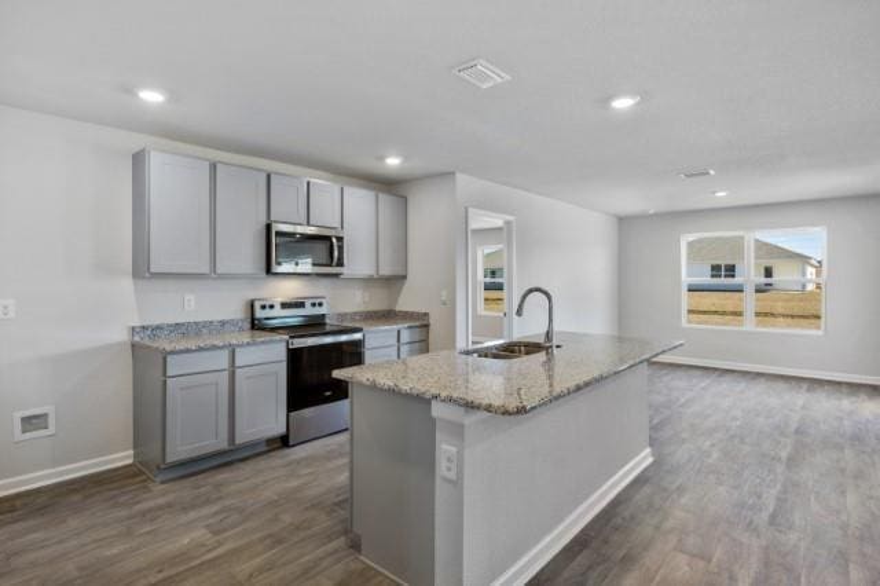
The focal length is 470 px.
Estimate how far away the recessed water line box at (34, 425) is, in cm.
302.0
